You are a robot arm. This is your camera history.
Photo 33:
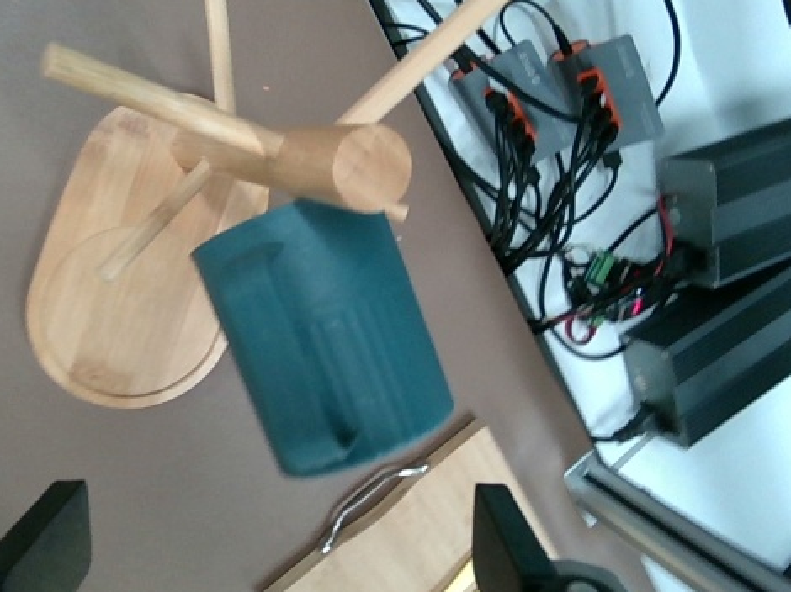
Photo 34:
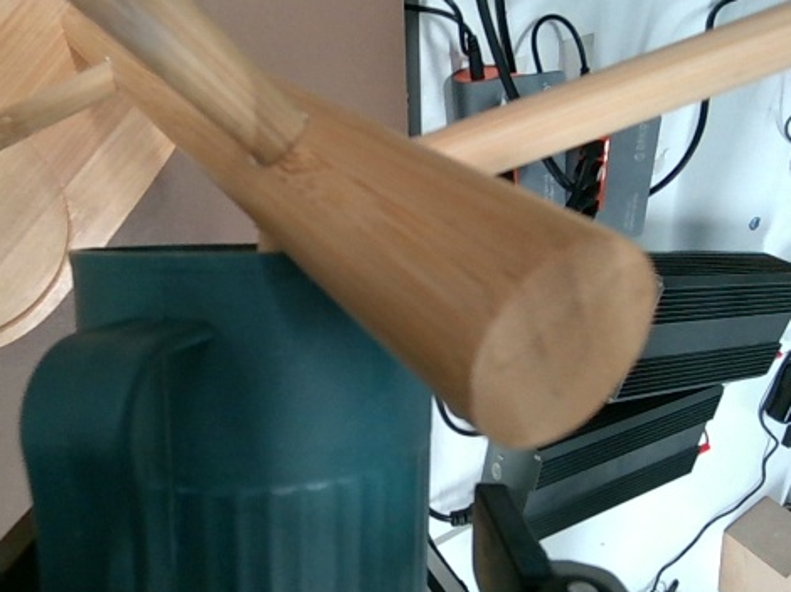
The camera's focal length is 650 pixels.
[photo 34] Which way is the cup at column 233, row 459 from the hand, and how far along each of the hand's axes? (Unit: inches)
left: 0.1 inches, up: 1.6 inches, back: 2.5 inches
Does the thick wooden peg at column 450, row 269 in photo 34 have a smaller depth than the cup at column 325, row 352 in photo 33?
yes
